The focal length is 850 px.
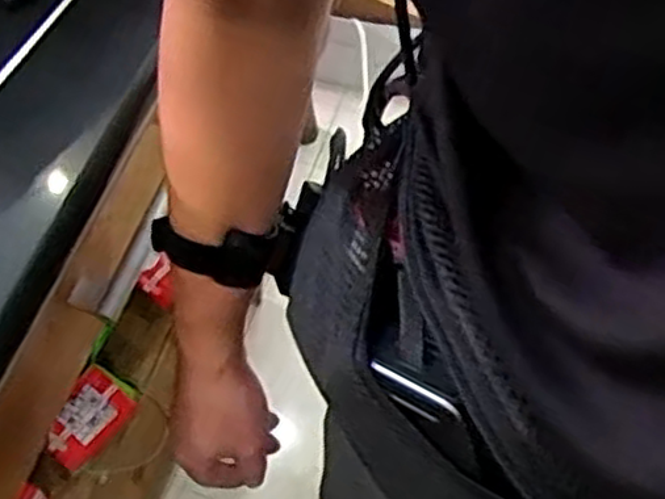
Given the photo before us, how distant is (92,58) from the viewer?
0.504 metres

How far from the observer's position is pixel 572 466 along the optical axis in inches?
11.46

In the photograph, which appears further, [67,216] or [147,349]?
[147,349]

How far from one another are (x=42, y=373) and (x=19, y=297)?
0.128m

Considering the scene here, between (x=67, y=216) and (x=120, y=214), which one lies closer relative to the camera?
(x=67, y=216)

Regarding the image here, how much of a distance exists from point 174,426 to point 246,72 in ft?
2.748

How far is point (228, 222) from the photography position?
0.473m

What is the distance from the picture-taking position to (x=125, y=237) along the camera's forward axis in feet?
1.905

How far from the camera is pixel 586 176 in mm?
244

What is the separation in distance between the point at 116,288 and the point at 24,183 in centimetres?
12.6

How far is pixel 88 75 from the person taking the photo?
498 mm

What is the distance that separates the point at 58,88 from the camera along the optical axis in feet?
1.620

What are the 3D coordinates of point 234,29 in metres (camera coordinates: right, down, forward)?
(-0.046, -0.104, 0.396)

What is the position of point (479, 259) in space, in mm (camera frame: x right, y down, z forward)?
(47, 3, 286)

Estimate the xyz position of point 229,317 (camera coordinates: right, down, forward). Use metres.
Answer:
(-0.062, 0.041, 0.512)

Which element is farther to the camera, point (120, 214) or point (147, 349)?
point (147, 349)

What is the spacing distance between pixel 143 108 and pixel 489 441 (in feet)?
0.967

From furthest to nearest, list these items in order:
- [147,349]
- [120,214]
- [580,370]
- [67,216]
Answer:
[147,349] > [120,214] > [67,216] > [580,370]

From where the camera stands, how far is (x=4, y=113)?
47.8cm

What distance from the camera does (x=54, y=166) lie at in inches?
18.14

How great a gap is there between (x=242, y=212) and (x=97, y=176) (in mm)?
84

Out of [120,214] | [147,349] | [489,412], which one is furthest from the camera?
[147,349]

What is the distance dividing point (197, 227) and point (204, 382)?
11.6cm
